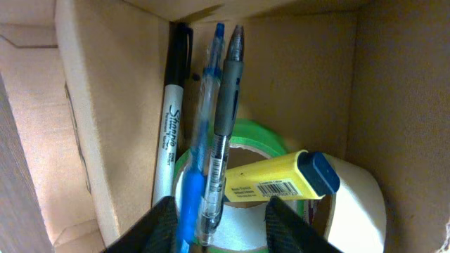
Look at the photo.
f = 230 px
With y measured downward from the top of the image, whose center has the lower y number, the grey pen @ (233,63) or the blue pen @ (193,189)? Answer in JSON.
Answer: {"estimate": "the grey pen"}
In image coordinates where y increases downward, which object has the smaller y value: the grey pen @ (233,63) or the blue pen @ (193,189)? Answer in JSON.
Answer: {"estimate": "the grey pen"}
